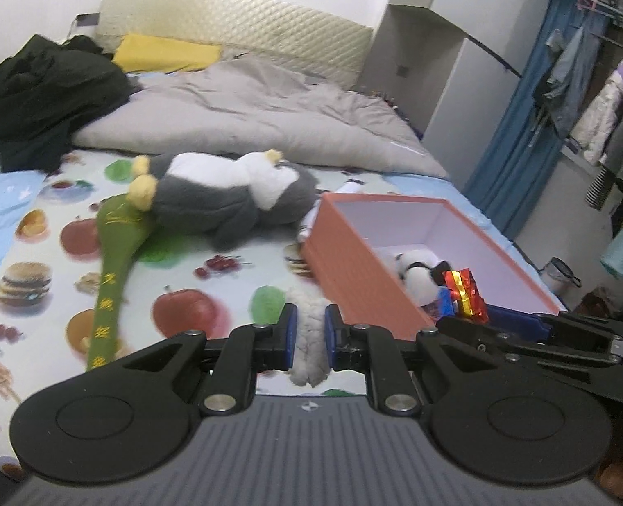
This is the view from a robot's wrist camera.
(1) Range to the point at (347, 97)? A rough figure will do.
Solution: 131 cm
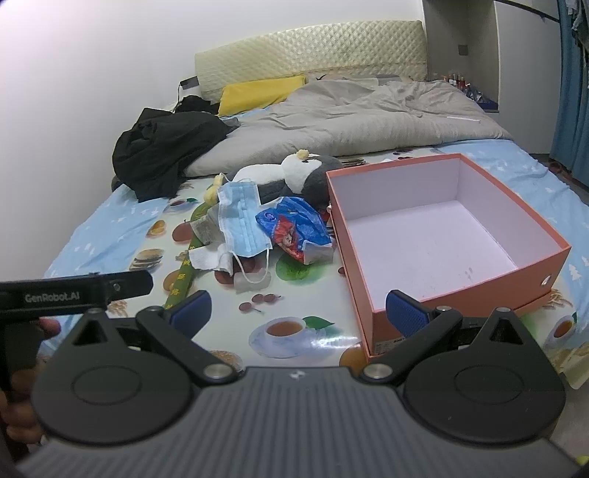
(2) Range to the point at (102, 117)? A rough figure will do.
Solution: 137 cm
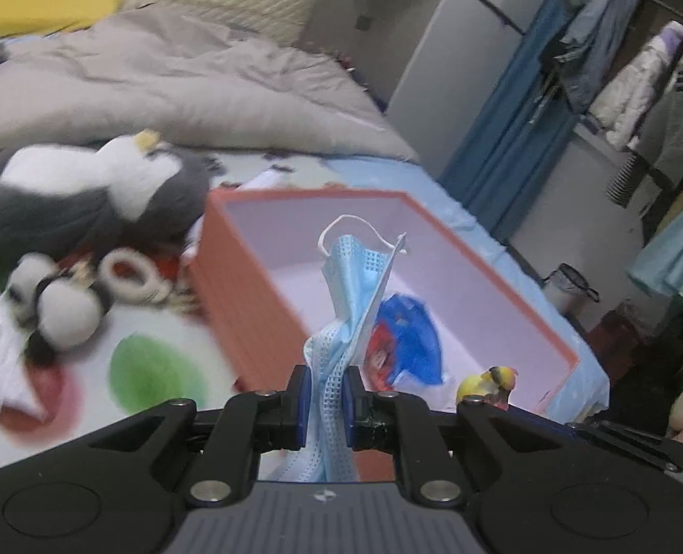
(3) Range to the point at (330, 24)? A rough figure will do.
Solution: 186 cm
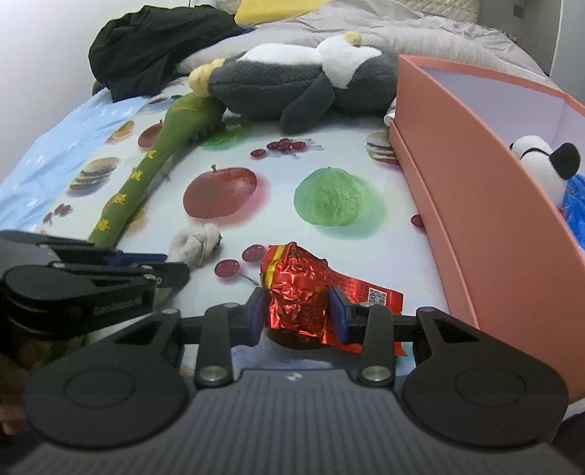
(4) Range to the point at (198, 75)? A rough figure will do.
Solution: 32 cm
